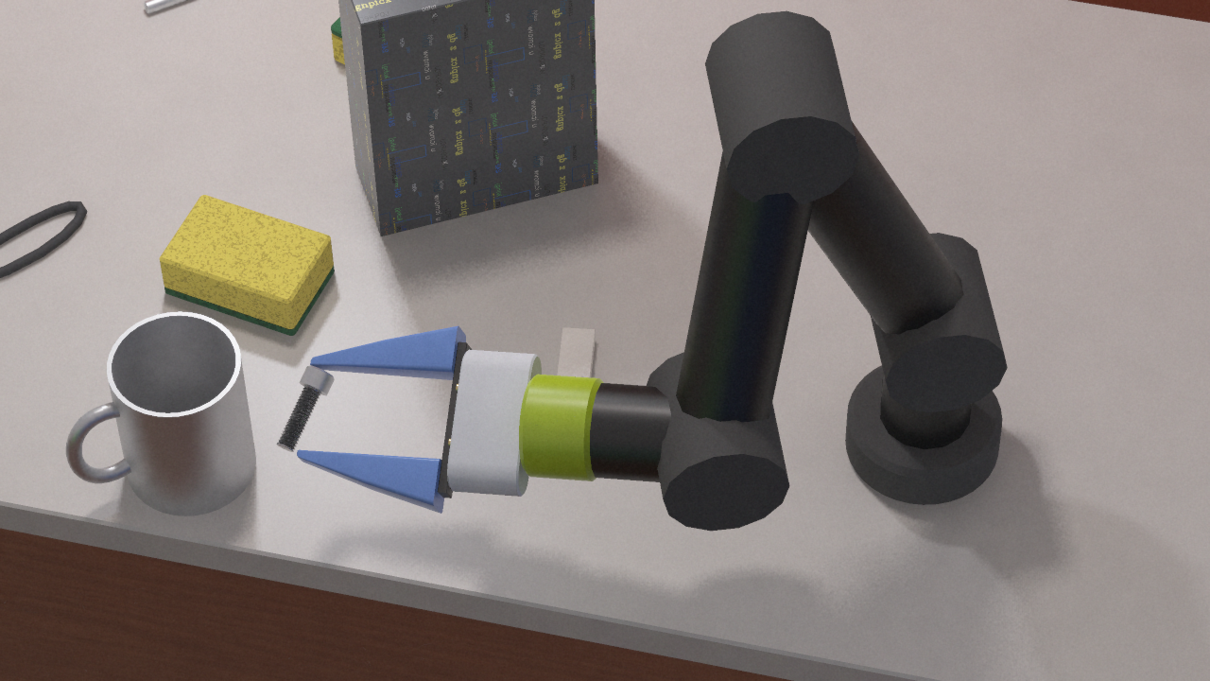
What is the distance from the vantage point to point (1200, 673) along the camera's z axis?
210.5cm

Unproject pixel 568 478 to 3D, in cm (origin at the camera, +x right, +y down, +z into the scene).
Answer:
(-2.2, 8.2, 205.8)

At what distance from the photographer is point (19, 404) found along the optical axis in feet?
7.367

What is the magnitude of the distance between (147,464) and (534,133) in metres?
0.350

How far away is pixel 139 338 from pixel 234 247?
0.140 m

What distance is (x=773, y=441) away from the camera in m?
2.021

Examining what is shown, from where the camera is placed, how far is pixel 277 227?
2289mm

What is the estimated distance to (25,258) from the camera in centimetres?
231.4

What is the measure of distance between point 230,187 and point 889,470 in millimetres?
509

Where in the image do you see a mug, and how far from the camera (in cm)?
(175,445), 213.1 cm

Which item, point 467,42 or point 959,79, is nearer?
point 467,42

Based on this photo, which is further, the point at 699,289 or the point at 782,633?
the point at 782,633

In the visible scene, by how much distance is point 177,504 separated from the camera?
7.148 ft

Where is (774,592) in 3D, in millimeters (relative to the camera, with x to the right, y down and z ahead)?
(105, 156, 2146)

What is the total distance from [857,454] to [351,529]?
0.322m

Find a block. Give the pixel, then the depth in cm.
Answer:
(577,352), 225.2 cm

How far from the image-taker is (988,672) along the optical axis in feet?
6.913

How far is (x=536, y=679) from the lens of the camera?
3.050 m

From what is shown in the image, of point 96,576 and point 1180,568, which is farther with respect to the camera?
point 96,576
